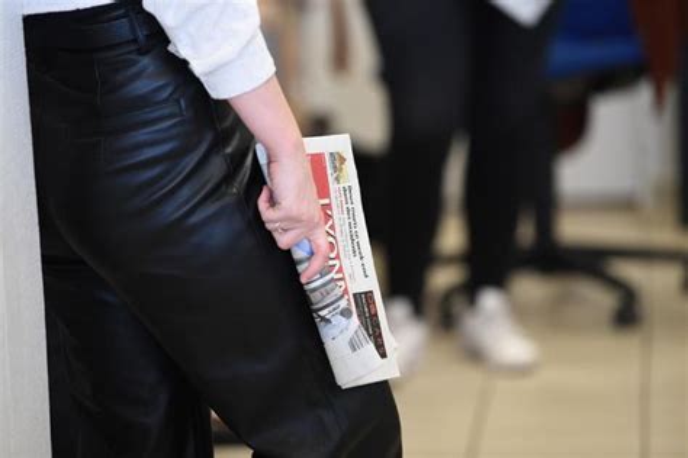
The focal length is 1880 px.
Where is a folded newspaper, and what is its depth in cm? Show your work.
Position in the image: (346, 271)
Edges: (322, 138), (363, 381)
Size in pixels = sqrt((363 - 322)**2 + (381 - 138)**2) = 246 px
Actual size ~ 29.4 cm
Depth = focal length * actual size / size in pixels = 1880 * 29.4 / 246 = 224.7 cm
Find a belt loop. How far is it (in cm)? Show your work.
Position in the image: (137, 29)
Edges: (128, 6), (144, 52)
Size in pixels = sqrt((144 - 128)**2 + (52 - 6)**2) = 49 px
Actual size ~ 5.5 cm
Depth = focal length * actual size / size in pixels = 1880 * 5.5 / 49 = 211.0 cm
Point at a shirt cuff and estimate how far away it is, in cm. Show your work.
Position in the image: (241, 71)
Edges: (208, 92), (269, 52)
Size in pixels = sqrt((269 - 208)**2 + (92 - 52)**2) = 73 px
Actual size ~ 8.1 cm
Depth = focal length * actual size / size in pixels = 1880 * 8.1 / 73 = 208.6 cm
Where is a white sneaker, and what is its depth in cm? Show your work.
Position in the image: (497, 334)
Edges: (475, 299), (523, 370)
Size in pixels = sqrt((523 - 475)**2 + (370 - 299)**2) = 86 px
Actual size ~ 18.1 cm
Depth = focal length * actual size / size in pixels = 1880 * 18.1 / 86 = 395.7 cm
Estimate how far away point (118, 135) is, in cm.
212.3
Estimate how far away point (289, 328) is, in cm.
220.6
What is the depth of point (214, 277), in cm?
216.4
